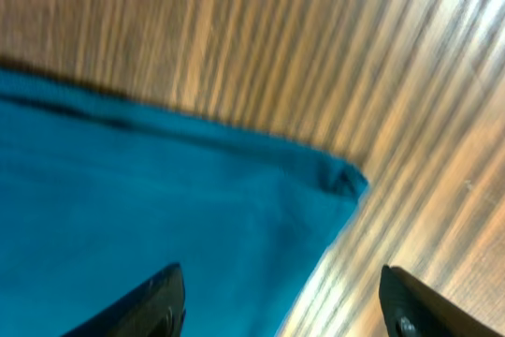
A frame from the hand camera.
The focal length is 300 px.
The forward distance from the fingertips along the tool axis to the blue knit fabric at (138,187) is 37 millimeters.
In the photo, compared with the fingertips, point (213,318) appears lower.
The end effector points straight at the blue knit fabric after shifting 62 millimeters left and 12 millimeters up.
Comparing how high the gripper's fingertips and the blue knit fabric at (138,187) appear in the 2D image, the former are lower.
